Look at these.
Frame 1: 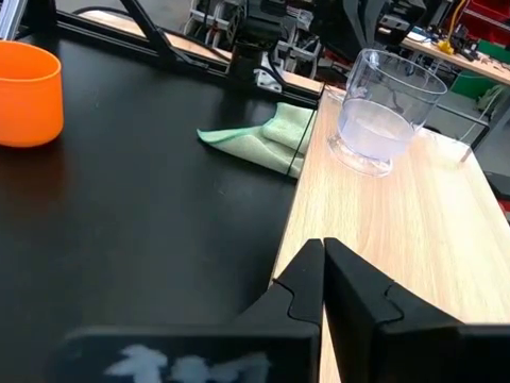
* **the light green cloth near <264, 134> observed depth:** 55.8 cm
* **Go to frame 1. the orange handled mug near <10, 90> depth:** 36.0 cm
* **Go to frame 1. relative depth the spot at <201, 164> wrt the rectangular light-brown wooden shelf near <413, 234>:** 23.3 cm
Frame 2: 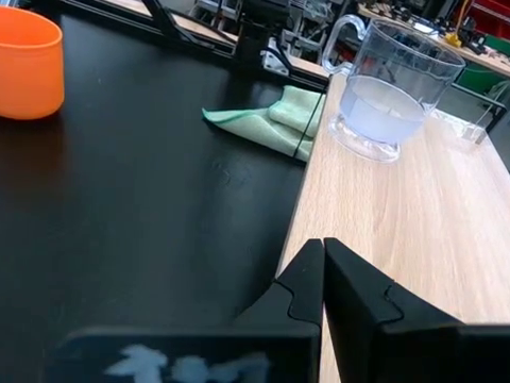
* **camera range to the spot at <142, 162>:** 40.6 cm
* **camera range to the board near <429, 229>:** 21.6 cm
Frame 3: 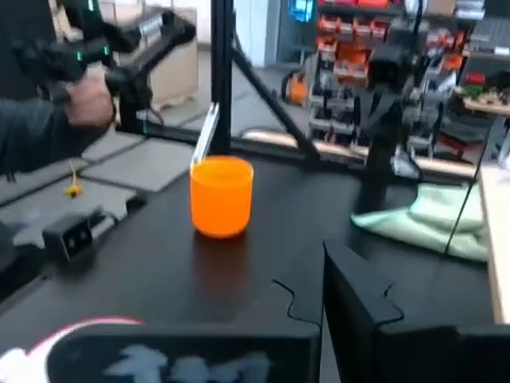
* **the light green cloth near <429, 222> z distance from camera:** 53.2 cm
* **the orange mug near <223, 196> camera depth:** 45.7 cm
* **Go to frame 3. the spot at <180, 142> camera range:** 86.1 cm
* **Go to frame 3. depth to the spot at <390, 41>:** 51.8 cm
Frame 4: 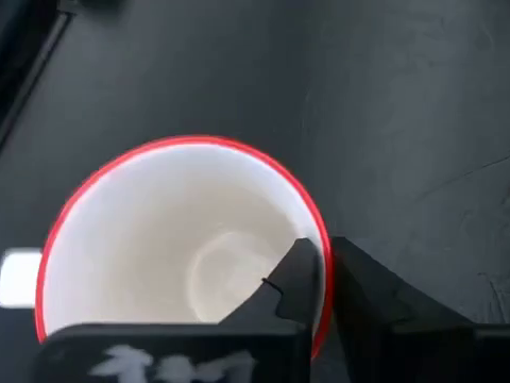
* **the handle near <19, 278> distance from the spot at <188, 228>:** 13.1 cm
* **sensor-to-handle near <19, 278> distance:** 21.2 cm
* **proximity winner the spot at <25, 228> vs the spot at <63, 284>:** The spot at <63, 284>
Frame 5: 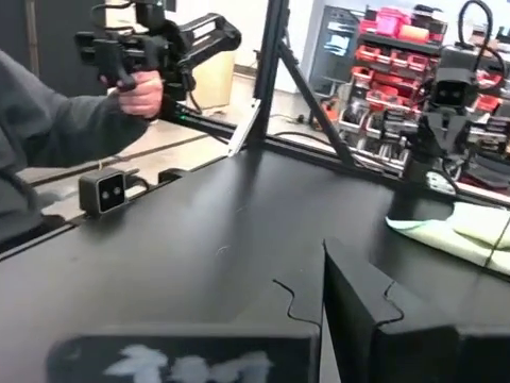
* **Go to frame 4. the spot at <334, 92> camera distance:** 20.9 cm
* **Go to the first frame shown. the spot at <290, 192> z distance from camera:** 48.3 cm
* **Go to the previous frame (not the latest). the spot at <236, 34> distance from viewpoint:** 22.8 cm
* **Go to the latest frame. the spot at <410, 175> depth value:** 68.3 cm
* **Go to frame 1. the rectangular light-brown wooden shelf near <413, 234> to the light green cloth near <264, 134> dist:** 35.1 cm
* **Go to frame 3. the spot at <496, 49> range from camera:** 332.1 cm
